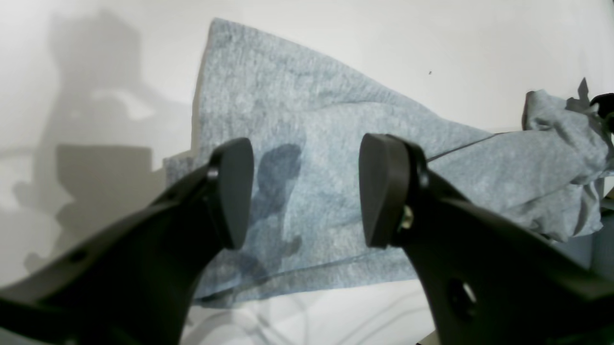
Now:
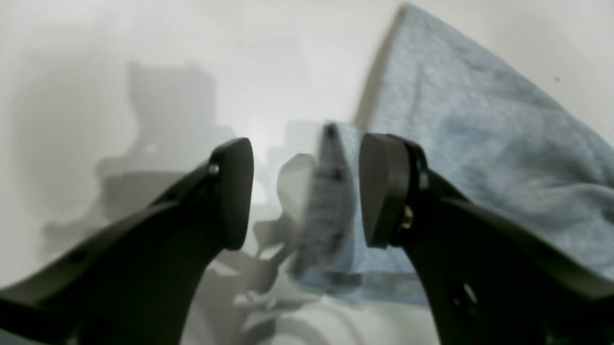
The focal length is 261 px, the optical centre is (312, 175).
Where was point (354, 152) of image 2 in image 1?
[257, 188]
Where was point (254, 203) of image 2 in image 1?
hidden
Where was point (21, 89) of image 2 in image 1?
out of view
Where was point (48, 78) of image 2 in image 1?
out of view
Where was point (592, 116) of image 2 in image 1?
[466, 100]
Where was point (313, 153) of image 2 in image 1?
hidden
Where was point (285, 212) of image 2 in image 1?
hidden
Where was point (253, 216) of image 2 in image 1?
hidden
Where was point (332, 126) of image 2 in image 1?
hidden
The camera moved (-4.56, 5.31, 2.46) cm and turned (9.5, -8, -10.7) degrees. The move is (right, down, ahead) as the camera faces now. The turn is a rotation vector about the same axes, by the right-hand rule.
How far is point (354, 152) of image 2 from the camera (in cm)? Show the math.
In image 1: (257, 188)
Lens distortion: small
Without the rotation = (257, 188) rotated by (-9.5, 8, 10.7) degrees = (288, 224)
Disparity in y = 224 − 152 = 72 px
Pixels from centre = 224 − 175 = 49 px
Depth = (focal length × move down − pixels from centre × move ahead) / disparity = (261 × 5.31 − 49 × 2.46) / 72 = (1385.91 − 120.54) / 72 = 1265.37 / 72 = 17.6 cm
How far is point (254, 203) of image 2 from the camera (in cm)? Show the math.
In image 1: hidden, so can't triangulate
Depth ≈ 16.6 cm
